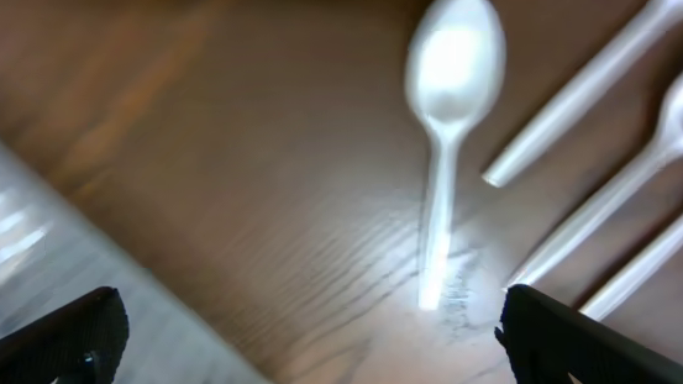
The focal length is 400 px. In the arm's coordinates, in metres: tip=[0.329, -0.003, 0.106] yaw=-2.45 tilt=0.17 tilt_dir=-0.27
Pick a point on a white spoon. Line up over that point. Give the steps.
White spoon: at (456, 51)
Spot straight below the gripper: (331, 172)
Gap right in the image ≈ 0.055 m
Gap up in the image ≈ 0.062 m
Image right, in the arm's axes = (cos(yaw), sin(yaw)) = (cos(-2.45), sin(-2.45)) = (-0.770, -0.638)
Image up, in the arm's axes = (-sin(yaw), cos(yaw)) = (0.638, -0.770)
Move = gap right × image right + gap up × image up = 0.055 × (-0.770, -0.638) + 0.062 × (0.638, -0.770) = (-0.003, -0.083) m
Goal = tip + move = (0.329, -0.003) + (-0.003, -0.083) = (0.326, -0.086) m
Distance to move = √((-0.003)² + (-0.083)²) = 0.083 m
Lined up before moving (within 0.02 m)? 0.083 ≥ 0.02, so no
